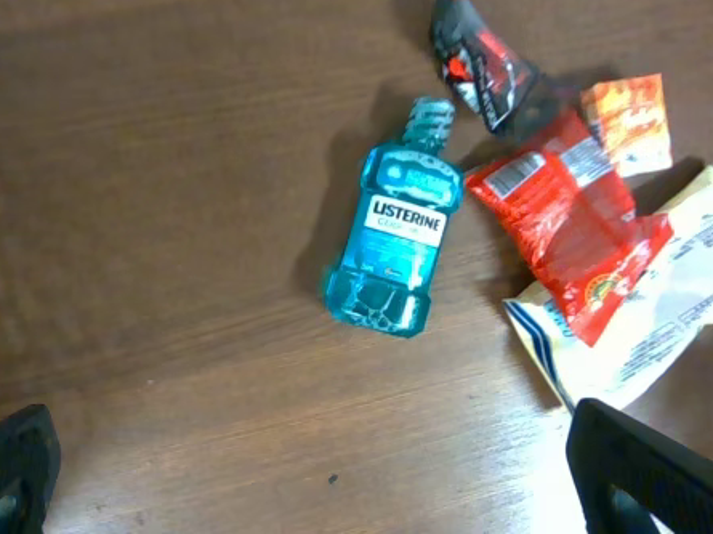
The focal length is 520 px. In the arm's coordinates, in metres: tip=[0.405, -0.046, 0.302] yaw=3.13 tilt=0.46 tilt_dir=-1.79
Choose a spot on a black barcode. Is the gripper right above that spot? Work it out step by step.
Black barcode: at (524, 165)
Where the gripper would land: (274, 286)
Gap right in the image ≈ 0.186 m
Gap up in the image ≈ 0.094 m
Image right, in the arm's axes = (cos(yaw), sin(yaw)) = (cos(3.13), sin(3.13)) = (-1.000, 0.012)
Image up, in the arm's axes = (-sin(yaw), cos(yaw)) = (-0.012, -1.000)
Move = gap right · image right + gap up · image up = 0.186 · (-1.000, 0.012) + 0.094 · (-0.012, -1.000) = (-0.187, -0.092) m
Goal = tip + move = (0.405, -0.046) + (-0.187, -0.092) = (0.218, -0.138) m
Distance to move = √((-0.187)² + (-0.092)²) = 0.208 m
Lined up (within 0.02 m)? 0.208 ≥ 0.02, so no
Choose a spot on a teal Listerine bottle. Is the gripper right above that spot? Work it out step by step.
Teal Listerine bottle: at (382, 276)
Where the gripper would land: (274, 286)
Gap right in the image ≈ 0.077 m
Gap up in the image ≈ 0.011 m
Image right, in the arm's axes = (cos(yaw), sin(yaw)) = (cos(3.13), sin(3.13)) = (-1.000, 0.012)
Image up, in the arm's axes = (-sin(yaw), cos(yaw)) = (-0.012, -1.000)
Move = gap right · image right + gap up · image up = 0.077 · (-1.000, 0.012) + 0.011 · (-0.012, -1.000) = (-0.077, -0.010) m
Goal = tip + move = (0.405, -0.046) + (-0.077, -0.010) = (0.328, -0.056) m
Distance to move = √((-0.077)² + (-0.010)²) = 0.078 m
Lined up (within 0.02 m)? 0.078 ≥ 0.02, so no
